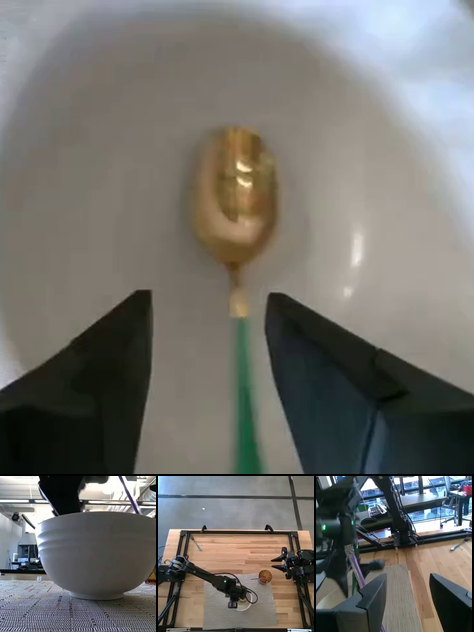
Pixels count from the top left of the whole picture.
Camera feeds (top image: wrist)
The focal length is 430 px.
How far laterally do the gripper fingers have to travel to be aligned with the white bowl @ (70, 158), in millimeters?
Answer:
53 mm to the left
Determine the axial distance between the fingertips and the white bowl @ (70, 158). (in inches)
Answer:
2.8 in
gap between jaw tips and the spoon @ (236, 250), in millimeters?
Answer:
54 mm
